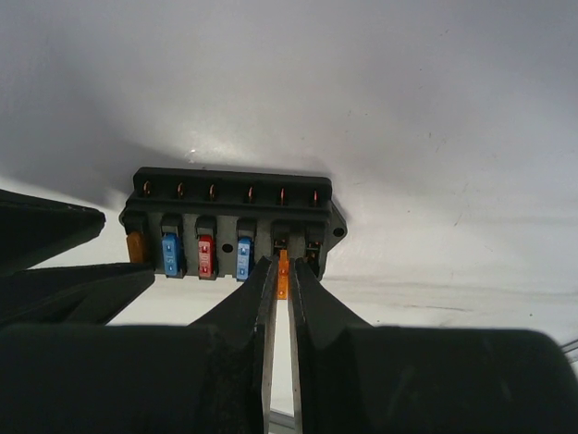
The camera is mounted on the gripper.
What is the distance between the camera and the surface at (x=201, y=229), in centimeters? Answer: The surface at (x=201, y=229) sits about 15.6 cm away.
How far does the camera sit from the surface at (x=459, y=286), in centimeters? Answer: Approximately 21.1 cm.
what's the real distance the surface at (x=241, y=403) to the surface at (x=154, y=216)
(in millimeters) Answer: It comes to 119 mm.
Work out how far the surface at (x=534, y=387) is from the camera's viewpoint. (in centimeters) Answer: Its depth is about 3.0 cm.
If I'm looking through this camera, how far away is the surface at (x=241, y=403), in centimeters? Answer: Roughly 5.7 cm from the viewpoint.
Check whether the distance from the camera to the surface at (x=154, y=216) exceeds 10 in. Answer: no
